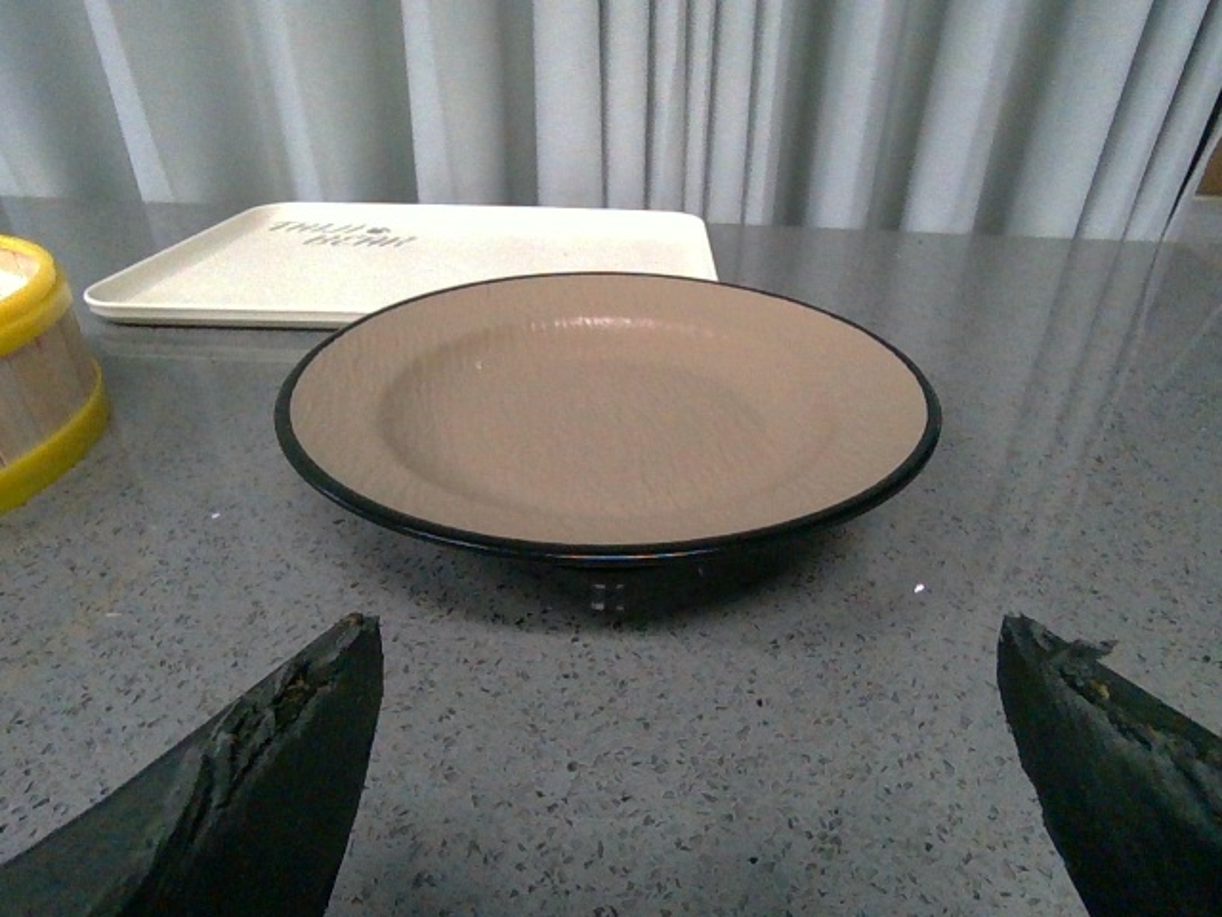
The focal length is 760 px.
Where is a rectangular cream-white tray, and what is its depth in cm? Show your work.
Pixel: (302, 266)
Edge pixels: (136, 264), (713, 264)
Size in pixels = 713 - 136 = 577 px
True size ~ 38.8 cm
Distance from the camera = focal length * true size / size in pixels = 760 * 38.8 / 577 = 51.1 cm
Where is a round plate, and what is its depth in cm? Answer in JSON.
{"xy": [569, 419], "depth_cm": 30.1}
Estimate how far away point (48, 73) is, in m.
0.684
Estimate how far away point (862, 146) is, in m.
0.639
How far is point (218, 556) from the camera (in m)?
0.254
